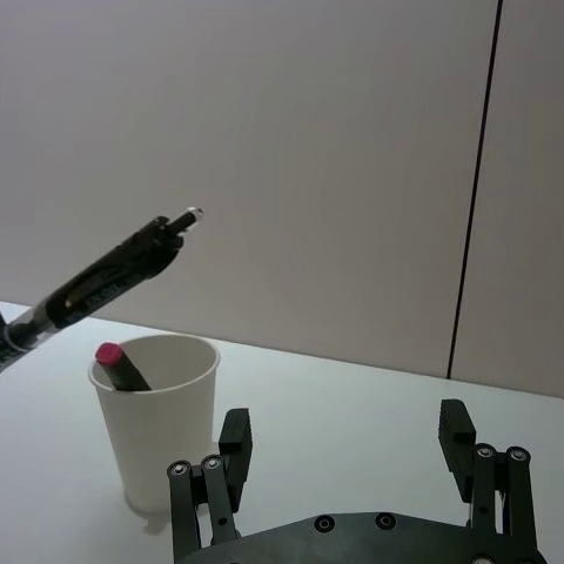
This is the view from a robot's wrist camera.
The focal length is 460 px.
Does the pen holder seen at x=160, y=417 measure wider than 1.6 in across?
yep
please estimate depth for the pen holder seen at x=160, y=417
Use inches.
Approximately 11.9 in.
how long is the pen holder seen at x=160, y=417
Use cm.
I'd say 13.3 cm.
